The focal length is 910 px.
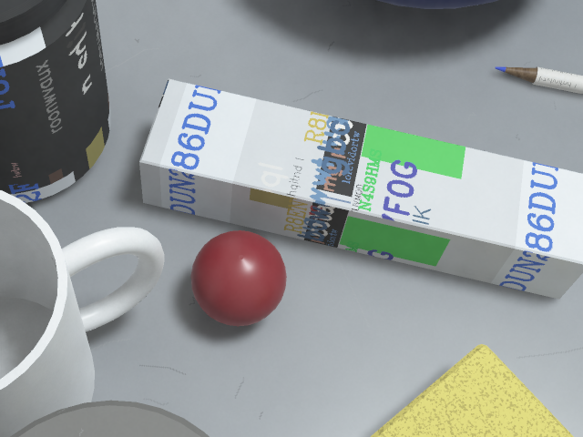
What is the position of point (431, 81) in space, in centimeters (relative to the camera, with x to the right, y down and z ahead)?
(7.1, -7.0, 46.5)

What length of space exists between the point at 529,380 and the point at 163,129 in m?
0.19

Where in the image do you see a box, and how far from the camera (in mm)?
(364, 189), 387 mm

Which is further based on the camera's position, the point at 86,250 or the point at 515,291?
the point at 515,291

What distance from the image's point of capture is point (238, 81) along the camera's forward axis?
0.45 metres

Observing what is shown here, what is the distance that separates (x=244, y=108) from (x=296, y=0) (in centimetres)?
10.8

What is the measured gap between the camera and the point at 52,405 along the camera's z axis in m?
0.32

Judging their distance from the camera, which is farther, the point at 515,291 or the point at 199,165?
the point at 515,291

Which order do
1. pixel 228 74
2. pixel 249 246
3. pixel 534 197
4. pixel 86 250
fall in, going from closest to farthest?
pixel 86 250, pixel 249 246, pixel 534 197, pixel 228 74

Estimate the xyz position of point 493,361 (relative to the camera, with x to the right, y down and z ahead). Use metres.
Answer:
(0.081, 0.058, 0.366)

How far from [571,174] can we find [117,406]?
0.793ft

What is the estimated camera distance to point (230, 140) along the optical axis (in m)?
0.39

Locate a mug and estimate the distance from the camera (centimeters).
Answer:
(33,303), 38.4 centimeters

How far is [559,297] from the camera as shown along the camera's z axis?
41.0 cm

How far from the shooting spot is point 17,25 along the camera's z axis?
31.5cm

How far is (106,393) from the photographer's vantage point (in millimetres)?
372

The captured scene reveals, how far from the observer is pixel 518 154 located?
0.45 m

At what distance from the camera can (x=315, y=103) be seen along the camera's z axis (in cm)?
45.2
